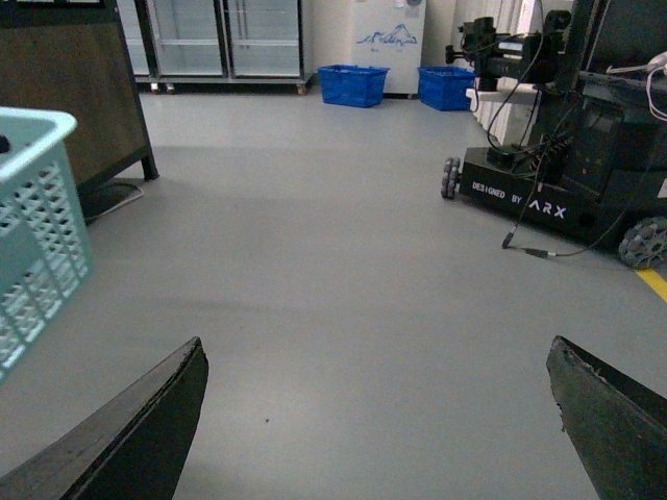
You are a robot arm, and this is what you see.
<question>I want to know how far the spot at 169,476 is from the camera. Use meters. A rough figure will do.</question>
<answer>0.08 m.</answer>
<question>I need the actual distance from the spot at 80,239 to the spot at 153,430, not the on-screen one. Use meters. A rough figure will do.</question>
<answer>0.46 m.</answer>
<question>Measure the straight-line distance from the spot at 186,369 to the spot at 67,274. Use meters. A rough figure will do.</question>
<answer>0.43 m.</answer>
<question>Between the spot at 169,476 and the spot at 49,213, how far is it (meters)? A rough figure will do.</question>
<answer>0.39 m.</answer>
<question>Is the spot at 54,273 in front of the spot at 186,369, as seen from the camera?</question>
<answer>No.</answer>
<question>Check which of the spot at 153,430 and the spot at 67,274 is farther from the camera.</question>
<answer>The spot at 67,274.</answer>
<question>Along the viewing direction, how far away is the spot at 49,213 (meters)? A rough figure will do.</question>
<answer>0.39 m.</answer>
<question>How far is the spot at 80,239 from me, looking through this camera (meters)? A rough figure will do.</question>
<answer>0.46 m.</answer>
